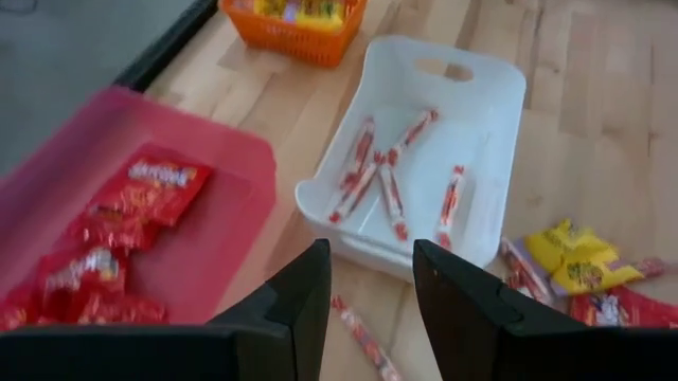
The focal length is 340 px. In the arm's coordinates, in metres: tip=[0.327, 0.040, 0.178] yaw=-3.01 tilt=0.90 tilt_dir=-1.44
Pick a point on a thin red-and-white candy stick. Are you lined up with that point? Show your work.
Thin red-and-white candy stick: pixel (363, 338)
Going straight down, the gripper lands at: (357, 340)
Gap right in the picture ~ 0.005 m
Gap up in the picture ~ 0.002 m
Picture right, in the arm's axes = (cos(yaw), sin(yaw)) = (cos(-3.01), sin(-3.01)) = (-0.991, -0.131)
Picture up, in the arm's axes = (-sin(yaw), cos(yaw)) = (0.131, -0.991)
Move = gap right * picture right + gap up * picture up = 0.005 * (-0.991, -0.131) + 0.002 * (0.131, -0.991) = (-0.005, -0.003) m
New position = tip + move = (0.327, 0.040) + (-0.005, -0.003) = (0.322, 0.037) m
Distance to move = sqrt((-0.005)**2 + (-0.003)**2) = 0.006 m
Lined up (within 0.02 m)? 0.006 < 0.02, so yes
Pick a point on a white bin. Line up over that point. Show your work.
White bin: pixel (469, 139)
Going straight down, the gripper lands at: (357, 340)
Gap right in the picture ~ 0.119 m
Gap up in the picture ~ 0.188 m
Picture right, in the arm's axes = (cos(yaw), sin(yaw)) = (cos(-3.01), sin(-3.01)) = (-0.991, -0.131)
Picture up, in the arm's axes = (-sin(yaw), cos(yaw)) = (0.131, -0.991)
Move = gap right * picture right + gap up * picture up = 0.119 * (-0.991, -0.131) + 0.188 * (0.131, -0.991) = (-0.093, -0.202) m
New position = tip + move = (0.327, 0.040) + (-0.093, -0.202) = (0.234, -0.162) m
Distance to move = sqrt((-0.093)**2 + (-0.202)**2) = 0.222 m
Lined up before the move (within 0.02 m)? 0.222 >= 0.02, so no
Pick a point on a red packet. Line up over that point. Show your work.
Red packet: pixel (152, 189)
Going straight down, the gripper lands at: (357, 340)
Gap right in the picture ~ -0.184 m
Gap up in the picture ~ 0.126 m
Picture right, in the arm's axes = (cos(yaw), sin(yaw)) = (cos(-3.01), sin(-3.01)) = (-0.991, -0.131)
Picture up, in the arm's axes = (-sin(yaw), cos(yaw)) = (0.131, -0.991)
Move = gap right * picture right + gap up * picture up = -0.184 * (-0.991, -0.131) + 0.126 * (0.131, -0.991) = (0.199, -0.101) m
New position = tip + move = (0.327, 0.040) + (0.199, -0.101) = (0.526, -0.061) m
Distance to move = sqrt(0.199**2 + (-0.101)**2) = 0.223 m
Lined up before the move (within 0.02 m)? 0.223 >= 0.02, so no
